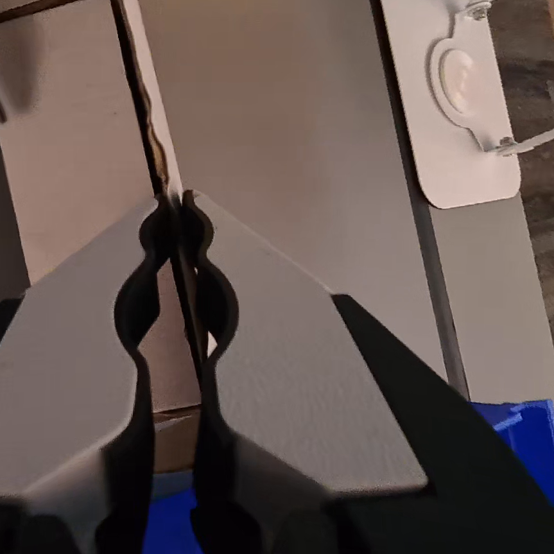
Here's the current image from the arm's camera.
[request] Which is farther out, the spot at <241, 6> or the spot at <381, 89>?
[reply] the spot at <381, 89>
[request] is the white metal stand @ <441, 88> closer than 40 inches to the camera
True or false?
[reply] true
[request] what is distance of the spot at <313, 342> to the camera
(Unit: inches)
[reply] 3.5 inches
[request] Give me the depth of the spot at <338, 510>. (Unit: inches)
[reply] 2.6 inches
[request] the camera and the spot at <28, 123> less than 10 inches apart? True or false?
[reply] true
